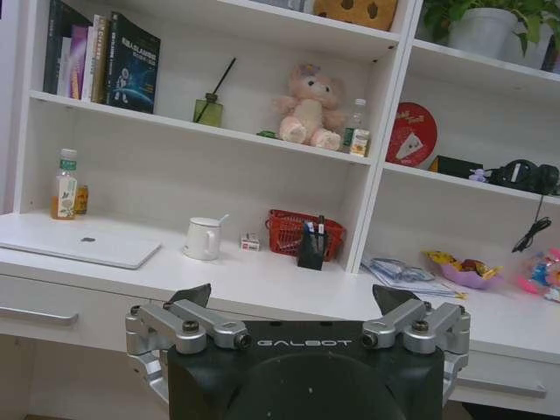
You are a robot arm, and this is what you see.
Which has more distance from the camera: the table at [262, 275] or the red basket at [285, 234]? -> red basket
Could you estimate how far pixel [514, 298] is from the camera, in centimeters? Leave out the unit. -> 110.7
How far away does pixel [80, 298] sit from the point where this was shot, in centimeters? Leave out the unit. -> 66.3
